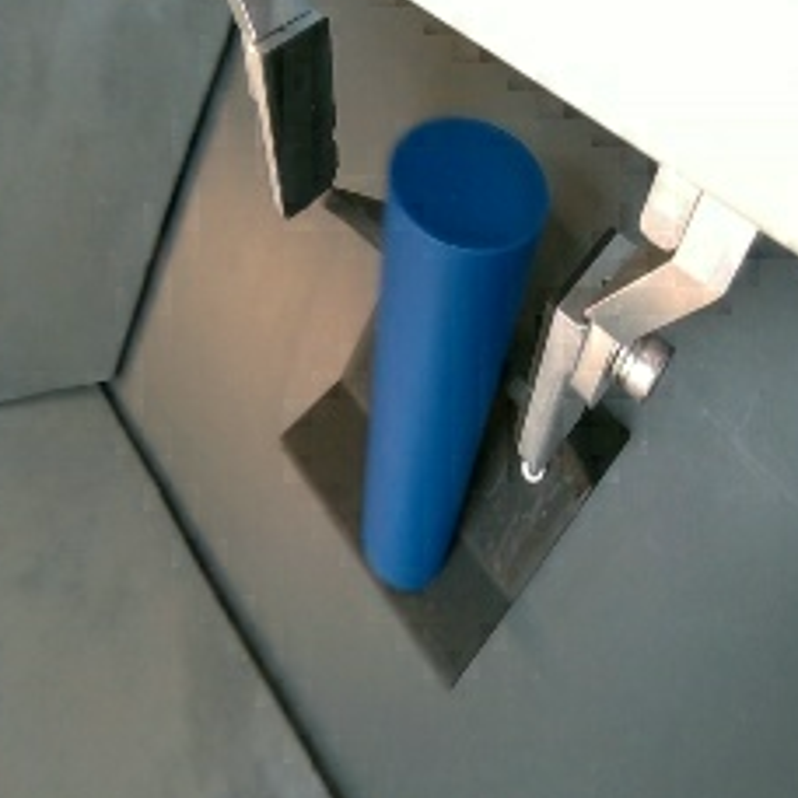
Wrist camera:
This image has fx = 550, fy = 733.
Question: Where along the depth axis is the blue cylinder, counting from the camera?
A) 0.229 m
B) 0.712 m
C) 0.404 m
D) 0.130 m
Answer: D) 0.130 m

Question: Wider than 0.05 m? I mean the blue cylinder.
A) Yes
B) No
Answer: B) No

